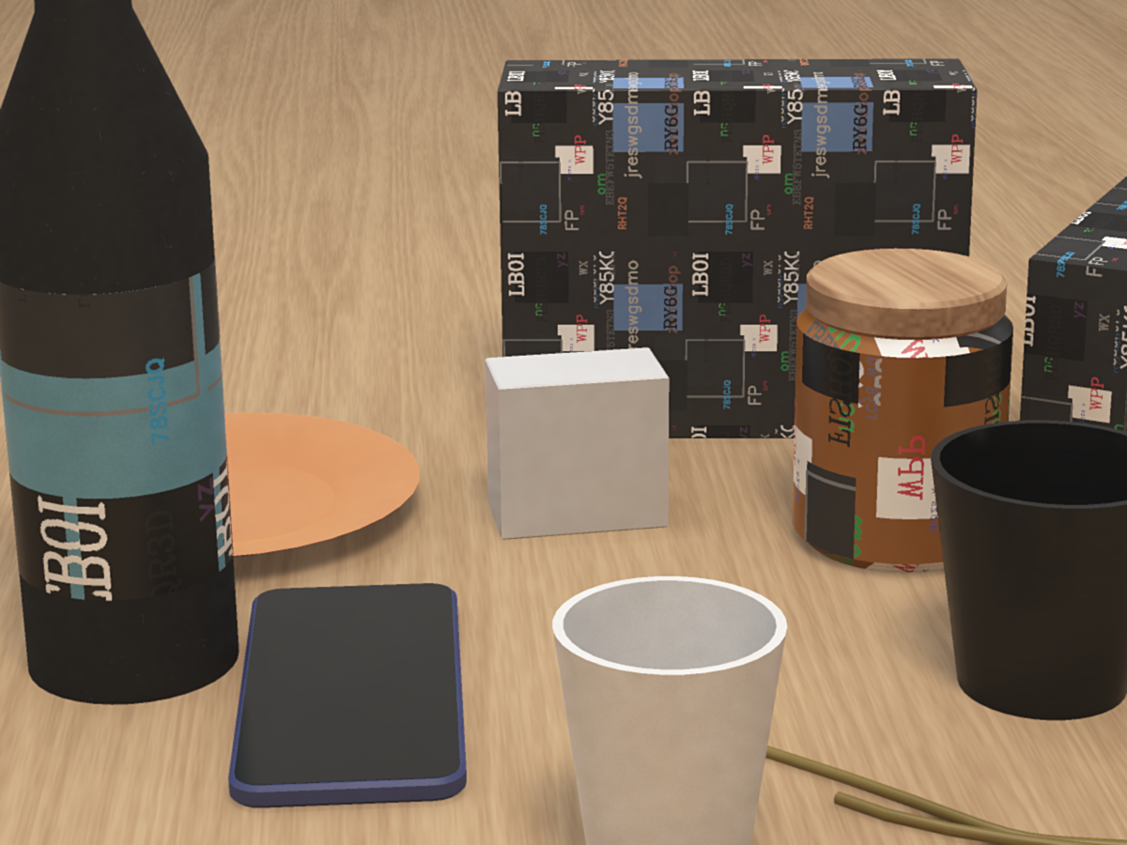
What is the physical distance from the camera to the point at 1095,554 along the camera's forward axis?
0.806 metres

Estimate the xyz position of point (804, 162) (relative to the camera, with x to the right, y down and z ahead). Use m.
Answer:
(0.104, -0.112, 1.056)

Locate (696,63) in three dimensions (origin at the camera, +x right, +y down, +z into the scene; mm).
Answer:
(60, -161, 1097)

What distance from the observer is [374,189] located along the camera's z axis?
5.010 ft

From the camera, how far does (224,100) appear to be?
1770mm

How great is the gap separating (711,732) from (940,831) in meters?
0.105

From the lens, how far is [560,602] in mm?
935

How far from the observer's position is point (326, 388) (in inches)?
46.14

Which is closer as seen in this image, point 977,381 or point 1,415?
point 977,381

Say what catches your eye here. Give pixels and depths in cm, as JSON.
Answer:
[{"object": "phone", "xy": [350, 698], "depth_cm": 84.1}]

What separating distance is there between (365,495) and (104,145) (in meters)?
0.257

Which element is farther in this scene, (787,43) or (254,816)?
(787,43)

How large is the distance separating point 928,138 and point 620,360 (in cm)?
17.2

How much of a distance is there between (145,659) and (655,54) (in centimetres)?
114.0

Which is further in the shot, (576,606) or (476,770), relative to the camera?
(476,770)

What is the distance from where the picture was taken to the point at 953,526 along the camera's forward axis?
828 millimetres

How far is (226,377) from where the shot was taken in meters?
1.188

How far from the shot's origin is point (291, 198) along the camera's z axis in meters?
1.508
